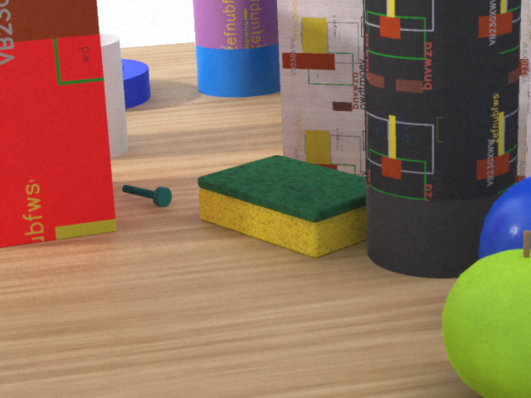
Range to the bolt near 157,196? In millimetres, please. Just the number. 710
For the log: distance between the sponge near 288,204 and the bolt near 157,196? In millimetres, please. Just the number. 112
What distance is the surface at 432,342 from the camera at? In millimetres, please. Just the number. 520
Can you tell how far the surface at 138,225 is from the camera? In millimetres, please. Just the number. 686
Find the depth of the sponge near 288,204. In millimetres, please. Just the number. 627
